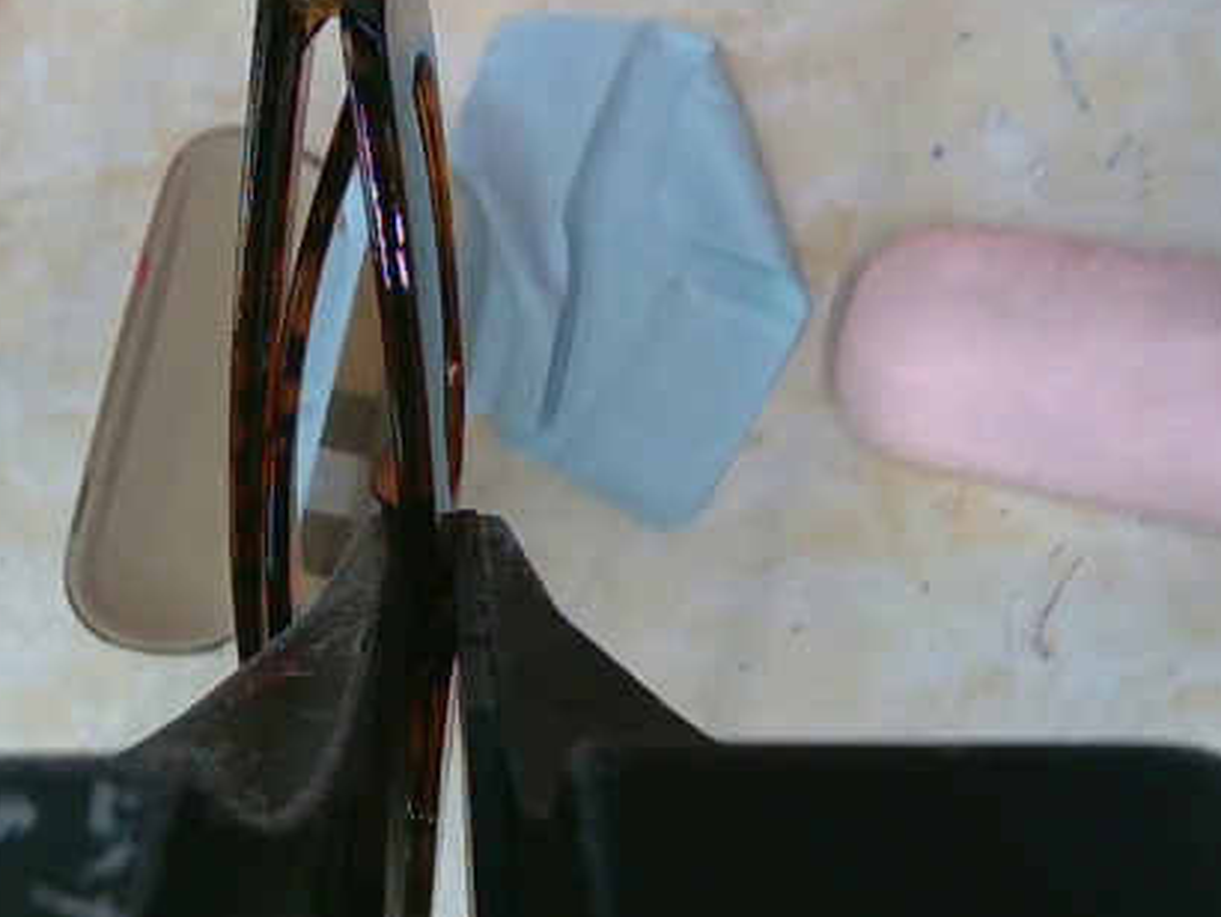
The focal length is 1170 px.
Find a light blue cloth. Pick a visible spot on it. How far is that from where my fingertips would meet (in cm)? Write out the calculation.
Where the fingertips would meet: at (447, 534), depth ≈ 14.9 cm
Light blue cloth: at (632, 290), depth ≈ 34.2 cm
Forward = object depth − fingertip depth = 34.2 − 14.9 = 19.3 cm
Right of the fingertips ≈ 4.9 cm
Down from the fingertips ≈ -4.5 cm
Total distance = √(forward² + right² + down²) = √(19.3² + 4.9² + (-4.5)²) = 20.4 cm
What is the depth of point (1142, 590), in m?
0.28
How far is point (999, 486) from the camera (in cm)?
29.6
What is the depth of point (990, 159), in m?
0.32
